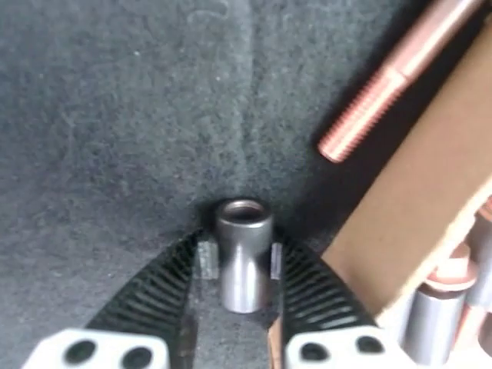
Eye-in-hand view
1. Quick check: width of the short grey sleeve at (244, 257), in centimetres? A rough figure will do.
2 centimetres
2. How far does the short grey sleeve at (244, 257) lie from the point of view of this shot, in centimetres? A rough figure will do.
12 centimetres
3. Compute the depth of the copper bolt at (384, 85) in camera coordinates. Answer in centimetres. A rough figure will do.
12 centimetres
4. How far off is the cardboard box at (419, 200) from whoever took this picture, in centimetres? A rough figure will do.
12 centimetres
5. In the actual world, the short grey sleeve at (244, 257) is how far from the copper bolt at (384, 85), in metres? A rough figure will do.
0.08 metres
